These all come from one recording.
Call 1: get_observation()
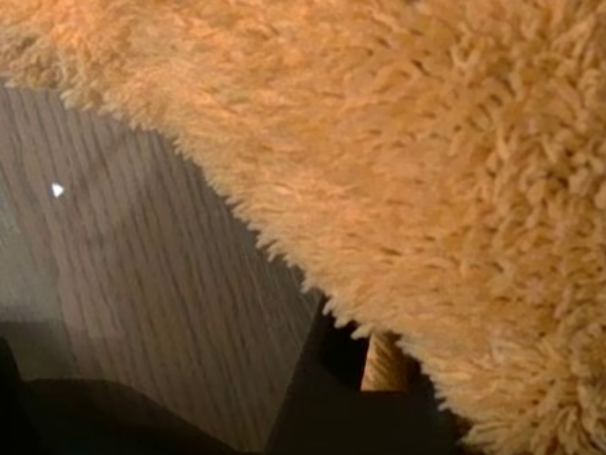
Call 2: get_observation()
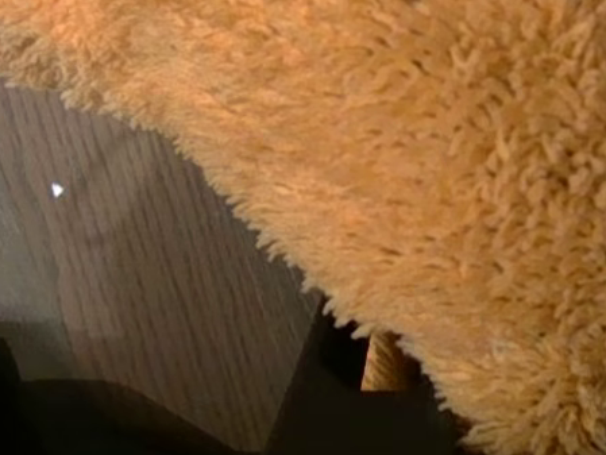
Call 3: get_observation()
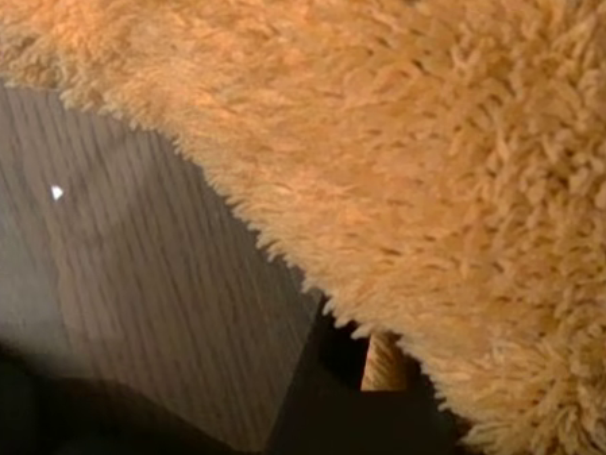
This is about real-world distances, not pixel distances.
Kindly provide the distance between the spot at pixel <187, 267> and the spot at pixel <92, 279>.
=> approximately 2.2 inches
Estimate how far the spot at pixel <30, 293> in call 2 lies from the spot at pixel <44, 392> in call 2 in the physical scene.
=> approximately 2.8 inches
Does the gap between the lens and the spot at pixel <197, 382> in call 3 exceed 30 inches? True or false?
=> false
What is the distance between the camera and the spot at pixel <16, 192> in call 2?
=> approximately 19.6 inches
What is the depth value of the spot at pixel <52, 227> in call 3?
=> approximately 19.9 inches
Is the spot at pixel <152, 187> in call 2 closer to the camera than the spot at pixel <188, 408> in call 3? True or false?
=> true
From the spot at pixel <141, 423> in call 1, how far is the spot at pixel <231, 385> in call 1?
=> approximately 2.6 inches
